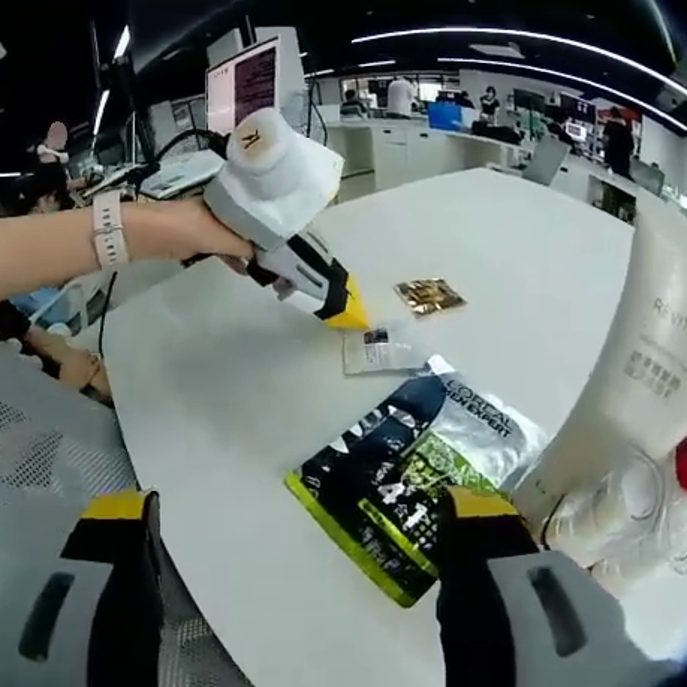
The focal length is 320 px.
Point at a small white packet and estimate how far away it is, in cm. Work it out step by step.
Position in the image: (379, 349)
Opposite edges: (342, 352), (414, 347)
Size in pixels = √((414 − 342)² + (352 − 347)²) = 72 px
Real size ≈ 6.5 cm
Depth = focal length × real size ÷ size in pixels = 320 × 6.5 ÷ 72 = 28.9 cm
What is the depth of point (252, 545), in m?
0.168
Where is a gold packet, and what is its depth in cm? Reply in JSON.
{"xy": [425, 294], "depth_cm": 32.1}
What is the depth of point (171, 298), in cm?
40.3
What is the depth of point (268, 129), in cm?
13.3
